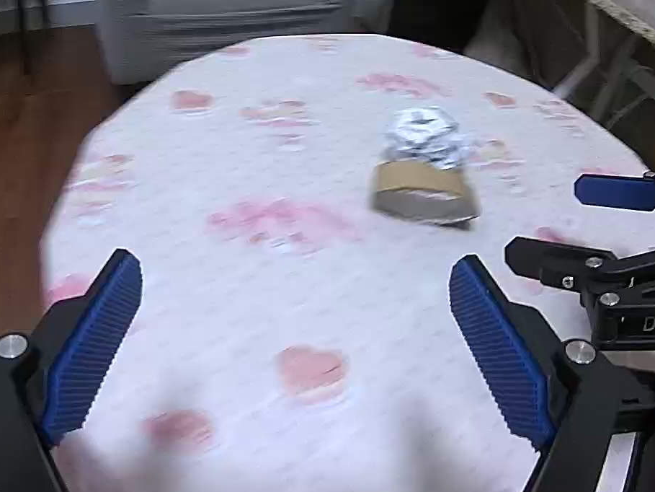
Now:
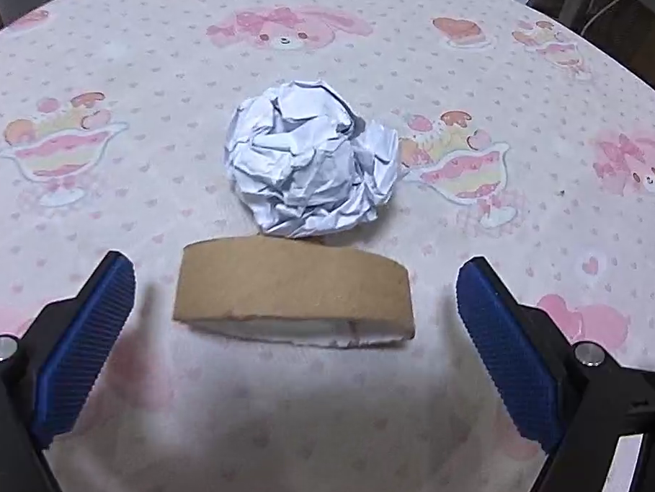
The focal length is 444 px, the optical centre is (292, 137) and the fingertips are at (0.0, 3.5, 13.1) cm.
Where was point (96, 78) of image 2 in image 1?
[295, 93]
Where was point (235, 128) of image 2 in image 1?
[393, 122]
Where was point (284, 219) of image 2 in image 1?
[420, 161]
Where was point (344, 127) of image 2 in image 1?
[451, 125]
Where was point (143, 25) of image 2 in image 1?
[317, 70]
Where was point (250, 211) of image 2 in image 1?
[402, 158]
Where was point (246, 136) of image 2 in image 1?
[399, 125]
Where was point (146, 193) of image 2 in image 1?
[341, 152]
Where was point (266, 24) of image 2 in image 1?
[390, 82]
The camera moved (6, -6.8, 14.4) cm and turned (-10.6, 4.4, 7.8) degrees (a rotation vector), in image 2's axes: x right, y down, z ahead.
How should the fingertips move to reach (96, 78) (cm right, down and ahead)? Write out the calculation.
Match in image 1: (295, 93)
Lens distortion: too large to triangulate
Estimated depth: about 19.2 cm
Right of the camera: about -9.2 cm
Down from the camera: about -2.8 cm
Offset = (right, down, depth) - fingertips = (-9.2, -2.8, 19.2) - (0.0, 3.5, 13.1) = (-9.2, -6.3, 6.1) cm
Would closing now pinch that exact spot? no
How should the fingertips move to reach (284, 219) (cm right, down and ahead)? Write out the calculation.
Match in image 1: (420, 161)
Lens distortion: small
Corrected for the turn = (420, 161) rotated by (10.6, -4.4, -7.8) degrees = (381, 64)
Disparity in y = 64 - 219 = -155 px
Pixels from centre = 64 - 137 = -73 px
Depth = (focal length * move down - pixels from centre * move ahead) / disparity = (444 * (-6.8) - (-73) * 14.4) / (-155) = (-3019.2 - (-1051.2)) / (-155) = -1968 / (-155) = 12.7 cm
Right of the camera = (x - centre x) * depth / focal length = (284 - 292) * 12.7 / 444 = -0.2 cm
Down from the camera = (y - centre y) * depth / focal length = (219 - 137) * 12.7 / 444 = 2.3 cm
Offset = (right, down, depth) - fingertips = (-0.2, 2.3, 12.7) - (0.0, 3.5, 13.1) = (-0.2, -1.2, -0.4) cm
Would closing now pinch that exact spot? maybe
